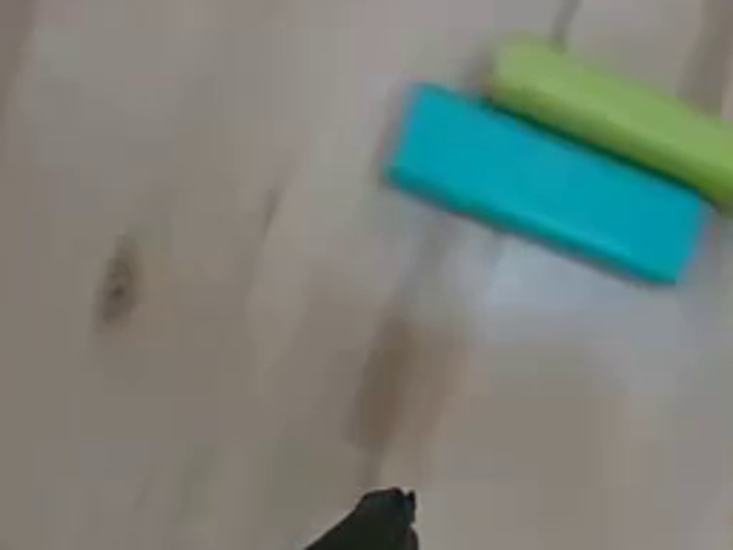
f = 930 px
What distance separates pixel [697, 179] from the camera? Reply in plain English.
I'd say 21.5 cm.

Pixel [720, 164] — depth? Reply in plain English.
Roughly 21.2 cm from the viewpoint.

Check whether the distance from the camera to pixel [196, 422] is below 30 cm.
yep

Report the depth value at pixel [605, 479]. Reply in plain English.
Approximately 23.3 cm.

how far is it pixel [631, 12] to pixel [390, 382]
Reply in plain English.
Around 11.1 cm.

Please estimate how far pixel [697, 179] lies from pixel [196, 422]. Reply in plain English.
Estimated: 13.4 cm.

